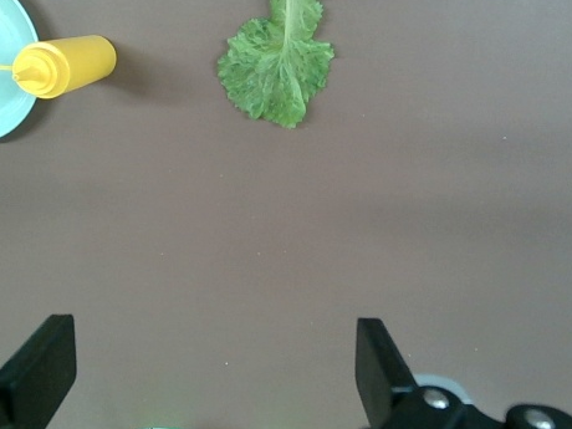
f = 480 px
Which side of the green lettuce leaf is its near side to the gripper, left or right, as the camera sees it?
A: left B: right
A
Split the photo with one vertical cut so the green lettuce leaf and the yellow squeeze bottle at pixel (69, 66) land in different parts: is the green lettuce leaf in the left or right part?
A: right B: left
A
